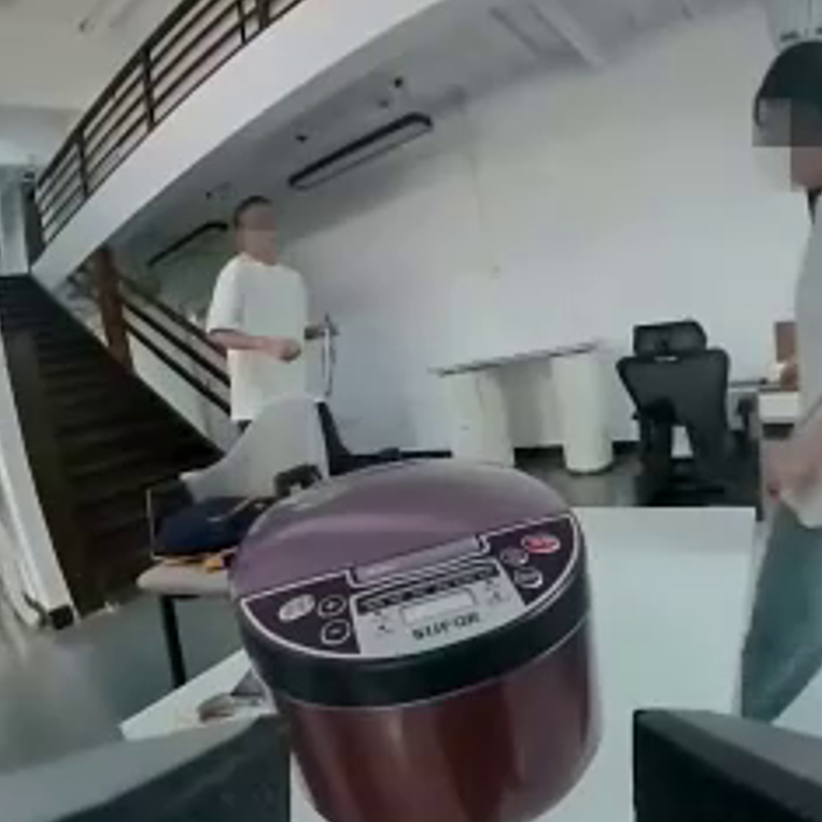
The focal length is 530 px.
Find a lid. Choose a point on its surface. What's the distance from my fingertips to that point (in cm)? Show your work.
Where the fingertips would meet: pixel (488, 703), depth ≈ 11.0 cm
Lid: pixel (400, 508), depth ≈ 35.7 cm
Ahead = object depth - fingertip depth = 35.7 - 11.0 = 24.7 cm
Right of the fingertips ≈ -4.3 cm
Down from the fingertips ≈ -2.1 cm
Distance = √(ahead² + right² + down²) = √(24.7² + (-4.3)² + (-2.1)²) = 25.2 cm
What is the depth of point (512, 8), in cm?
222.4
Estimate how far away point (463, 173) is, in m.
3.256
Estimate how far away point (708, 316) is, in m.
2.801
